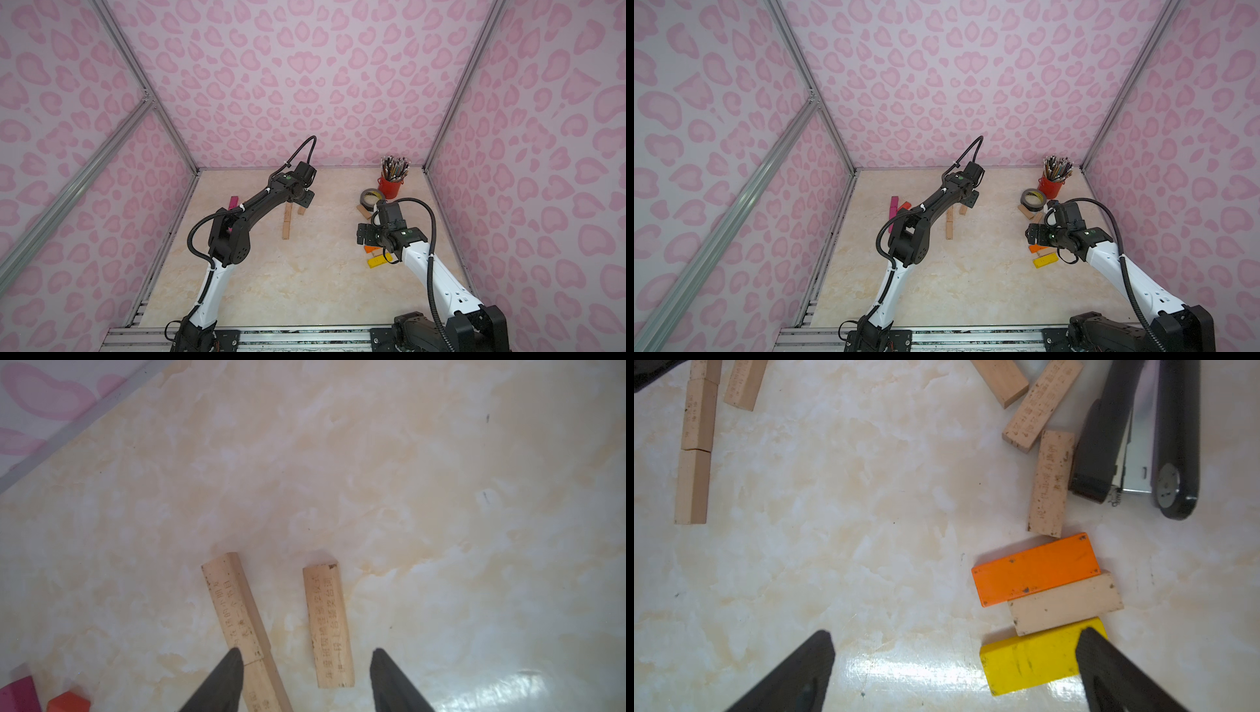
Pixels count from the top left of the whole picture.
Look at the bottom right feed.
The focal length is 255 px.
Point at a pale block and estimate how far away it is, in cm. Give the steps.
Position in the image: (1066, 603)
Edges: (1014, 620), (1116, 588)
Span in the image = √((1116 − 1014)² + (620 − 588)²) = 107 px
True span ≈ 7.4 cm
Distance from the camera = focal length × true span / span in the image = 255 × 7.4 / 107 = 17.6 cm
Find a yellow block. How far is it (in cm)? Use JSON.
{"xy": [1026, 658], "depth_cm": 18.4}
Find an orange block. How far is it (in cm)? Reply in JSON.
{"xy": [1036, 568], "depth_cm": 19.0}
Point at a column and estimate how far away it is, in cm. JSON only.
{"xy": [696, 421], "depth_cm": 28.0}
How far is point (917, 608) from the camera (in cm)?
22.1
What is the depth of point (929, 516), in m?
0.227
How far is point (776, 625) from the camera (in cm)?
24.9
